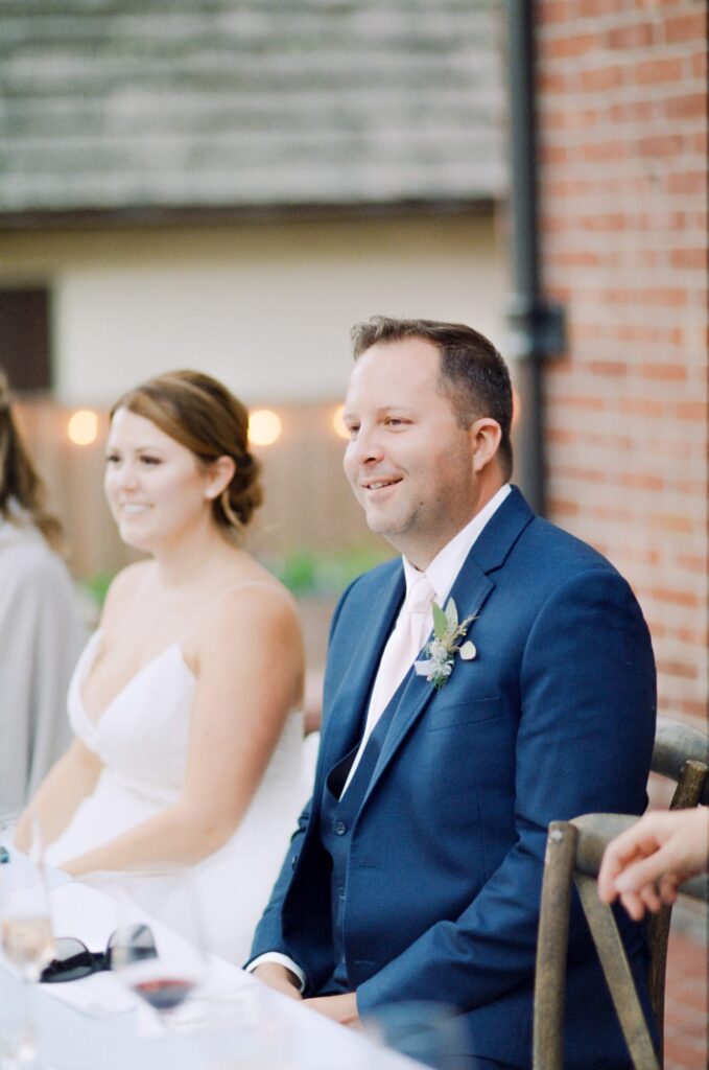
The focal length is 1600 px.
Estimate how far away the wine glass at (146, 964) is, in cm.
219.1
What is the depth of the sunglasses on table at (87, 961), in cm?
243.6
